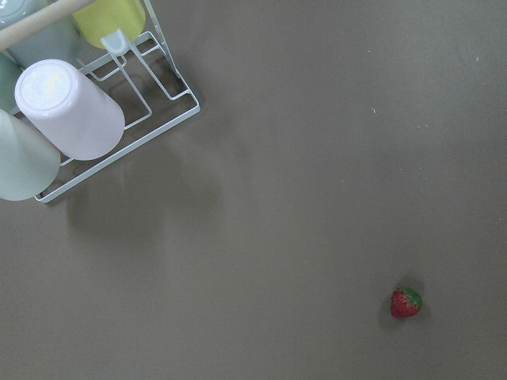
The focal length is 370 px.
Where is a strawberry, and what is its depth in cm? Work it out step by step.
Pixel: (405, 300)
Opposite edges: (406, 287), (406, 317)
Span in pixels = 317 − 287 = 30 px
Real span ≈ 3.1 cm
Distance = focal length × real span ÷ span in pixels = 370 × 3.1 ÷ 30 = 38.2 cm
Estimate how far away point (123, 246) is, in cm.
43.8
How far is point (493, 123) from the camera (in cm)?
47.4
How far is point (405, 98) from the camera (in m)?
0.482
